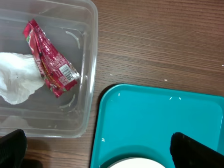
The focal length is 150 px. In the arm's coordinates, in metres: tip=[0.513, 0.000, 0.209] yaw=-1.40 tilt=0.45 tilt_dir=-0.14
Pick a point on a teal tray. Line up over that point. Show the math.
Teal tray: at (168, 117)
Where the gripper would land: (86, 107)
Error right in the picture ≈ 0.184 m
Error up in the picture ≈ -0.042 m
Picture right, in the arm's axes = (cos(yaw), sin(yaw)) = (cos(-1.40), sin(-1.40)) = (0.170, -0.985)
Picture up, in the arm's axes = (-sin(yaw), cos(yaw)) = (0.985, 0.170)
Move = error right * picture right + error up * picture up = 0.184 * (0.170, -0.985) + (-0.042) * (0.985, 0.170) = (-0.010, -0.188) m
New position = tip + move = (0.513, 0.000) + (-0.010, -0.188) = (0.503, -0.188) m
Length of the move = sqrt((-0.010)^2 + (-0.188)^2) = 0.188 m
Lined up to begin with (within 0.02 m)? 0.188 >= 0.02, so no
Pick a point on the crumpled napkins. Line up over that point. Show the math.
Crumpled napkins: at (5, 79)
Where the gripper would land: (86, 107)
Error right in the picture ≈ -0.127 m
Error up in the picture ≈ 0.037 m
Picture right, in the arm's axes = (cos(yaw), sin(yaw)) = (cos(-1.40), sin(-1.40)) = (0.170, -0.985)
Picture up, in the arm's axes = (-sin(yaw), cos(yaw)) = (0.985, 0.170)
Move = error right * picture right + error up * picture up = -0.127 * (0.170, -0.985) + 0.037 * (0.985, 0.170) = (0.015, 0.131) m
New position = tip + move = (0.513, 0.000) + (0.015, 0.131) = (0.528, 0.131) m
Length of the move = sqrt(0.015^2 + 0.131^2) = 0.132 m
Lined up to begin with (within 0.02 m)? 0.132 >= 0.02, so no
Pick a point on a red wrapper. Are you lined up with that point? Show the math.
Red wrapper: at (49, 58)
Where the gripper would land: (86, 107)
Error right in the picture ≈ -0.061 m
Error up in the picture ≈ 0.075 m
Picture right, in the arm's axes = (cos(yaw), sin(yaw)) = (cos(-1.40), sin(-1.40)) = (0.170, -0.985)
Picture up, in the arm's axes = (-sin(yaw), cos(yaw)) = (0.985, 0.170)
Move = error right * picture right + error up * picture up = -0.061 * (0.170, -0.985) + 0.075 * (0.985, 0.170) = (0.064, 0.073) m
New position = tip + move = (0.513, 0.000) + (0.064, 0.073) = (0.577, 0.073) m
Length of the move = sqrt(0.064^2 + 0.073^2) = 0.097 m
Lined up (within 0.02 m)? 0.097 >= 0.02, so no
